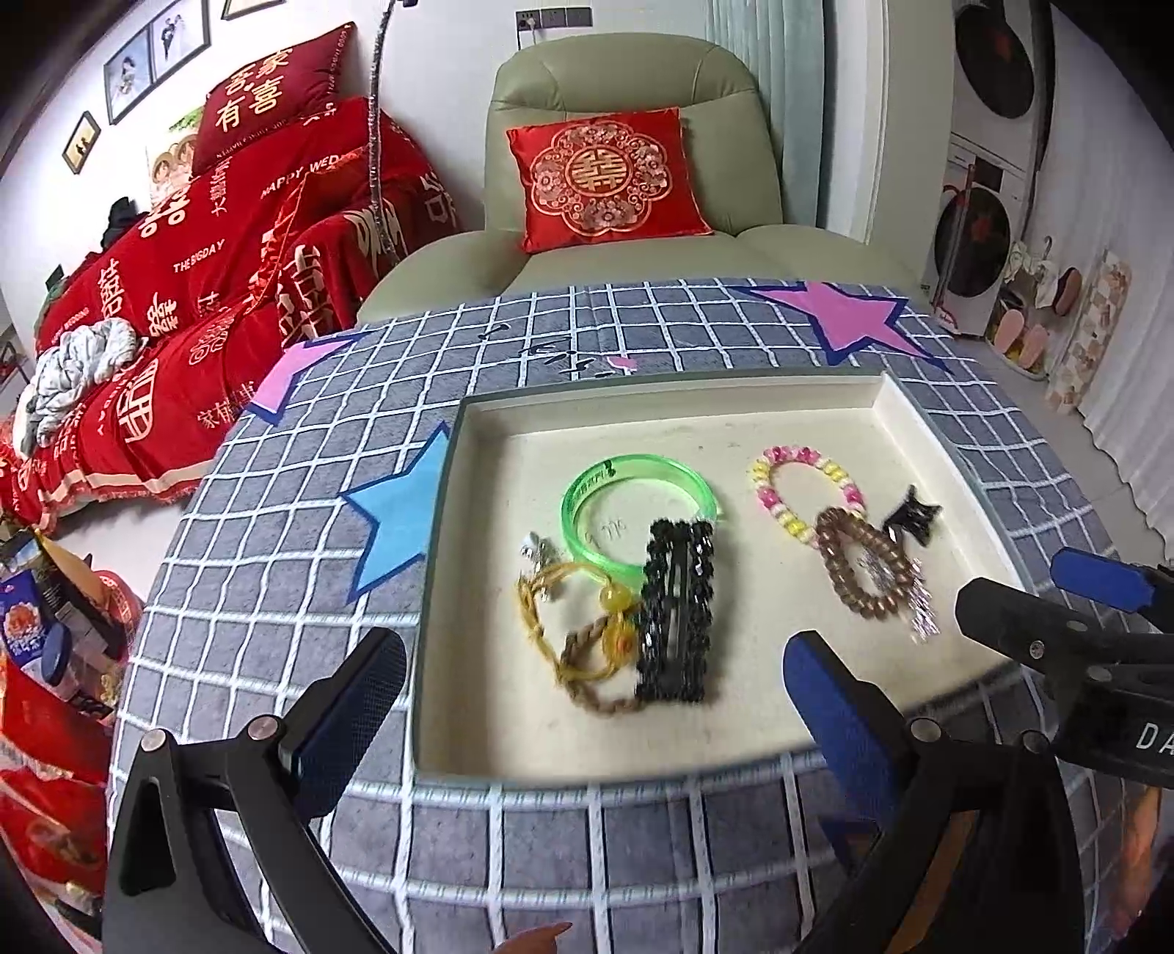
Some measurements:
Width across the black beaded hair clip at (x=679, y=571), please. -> approximately 1.1 in
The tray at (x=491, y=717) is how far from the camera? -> approximately 6.7 in
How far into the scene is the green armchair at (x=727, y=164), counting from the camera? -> approximately 33.7 in
